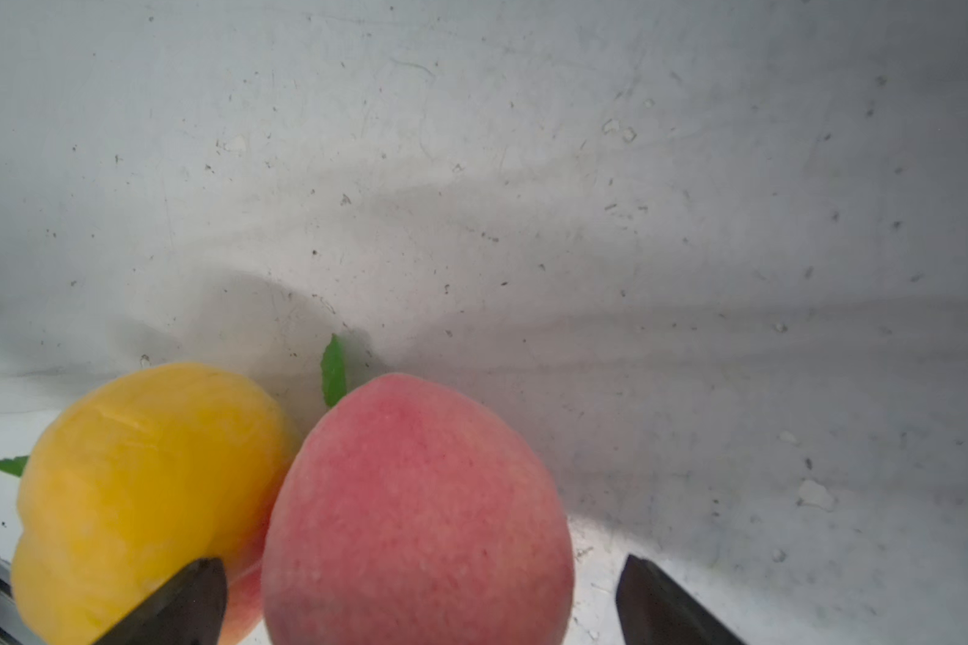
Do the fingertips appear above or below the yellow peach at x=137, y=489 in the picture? Below.
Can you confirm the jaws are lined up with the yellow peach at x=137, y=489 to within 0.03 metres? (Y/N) N.
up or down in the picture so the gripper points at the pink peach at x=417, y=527 up
